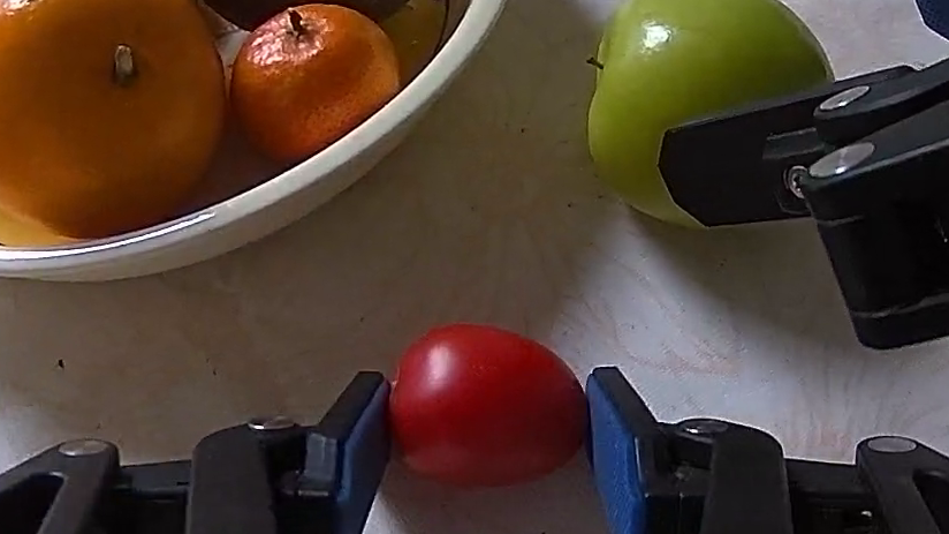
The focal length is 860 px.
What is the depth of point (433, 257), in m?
0.190
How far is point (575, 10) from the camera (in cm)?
23.9
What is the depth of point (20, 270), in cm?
15.0
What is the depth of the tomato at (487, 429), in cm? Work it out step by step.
Real size ≈ 2.7 cm
Opposite edges: (487, 326), (487, 486)
Size in the image = 486 - 326 = 160 px
Distance = focal length * real size / size in the image = 860 * 2.7 / 160 = 14.5 cm
